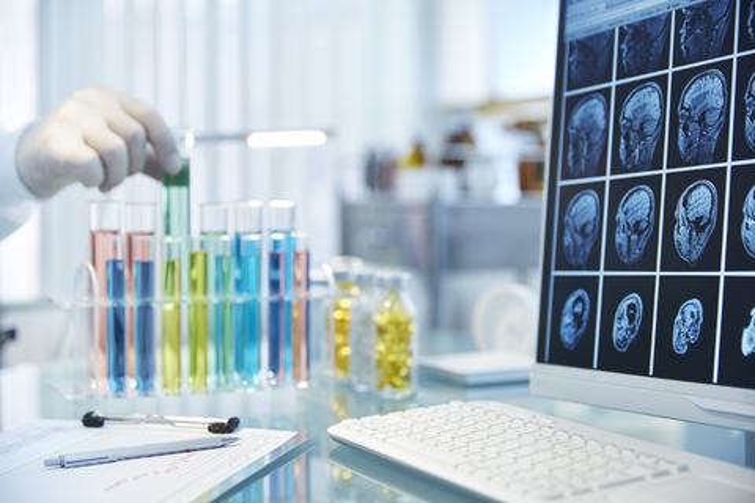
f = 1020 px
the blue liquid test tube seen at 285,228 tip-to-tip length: 15 cm.
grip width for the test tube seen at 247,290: 2 cm.
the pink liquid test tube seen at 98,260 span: 14 cm.
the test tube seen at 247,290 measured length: 15 cm.
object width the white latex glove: 8 cm.
